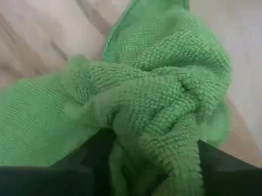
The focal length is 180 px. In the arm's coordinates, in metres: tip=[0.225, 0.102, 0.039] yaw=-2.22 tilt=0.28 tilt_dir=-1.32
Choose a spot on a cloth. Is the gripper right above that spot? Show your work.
Cloth: pixel (164, 128)
Spot straight below the gripper: (138, 129)
Offset right in the image: about 0.004 m
Offset up in the image: about 0.009 m
Image right, in the arm's axes = (cos(yaw), sin(yaw)) = (cos(-2.22), sin(-2.22)) = (-0.605, -0.797)
Image up, in the arm's axes = (-sin(yaw), cos(yaw)) = (0.797, -0.605)
Move = offset right * image right + offset up * image up = 0.004 * (-0.605, -0.797) + 0.009 * (0.797, -0.605) = (0.005, -0.009) m
New position = tip + move = (0.225, 0.102) + (0.005, -0.009) = (0.230, 0.093) m
Distance to move = sqrt(0.005^2 + (-0.009)^2) = 0.010 m
Lined up (within 0.02 m)? 0.010 < 0.02, so yes
